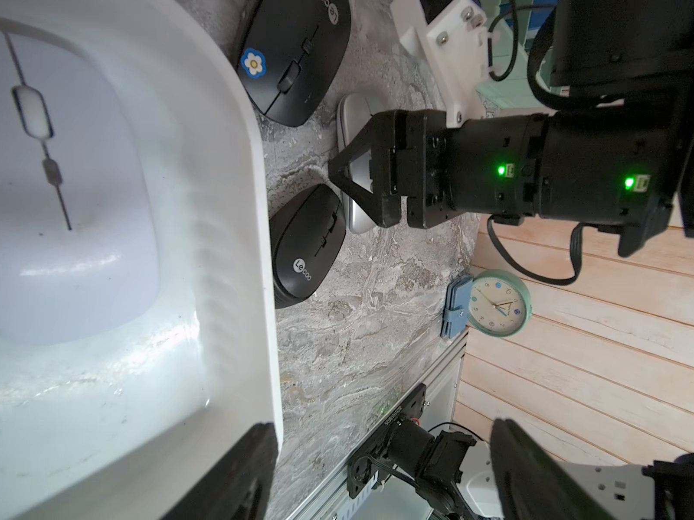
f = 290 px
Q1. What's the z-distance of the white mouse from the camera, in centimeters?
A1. 10.9 cm

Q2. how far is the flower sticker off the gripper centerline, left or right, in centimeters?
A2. Left: 6.8 cm

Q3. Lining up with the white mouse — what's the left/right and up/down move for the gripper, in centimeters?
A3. Left: 11.9 cm, then up: 5.9 cm

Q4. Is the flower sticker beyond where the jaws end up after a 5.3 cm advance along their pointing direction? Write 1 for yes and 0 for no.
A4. 1

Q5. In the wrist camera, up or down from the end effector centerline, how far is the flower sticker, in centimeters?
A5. Up: 10.8 cm

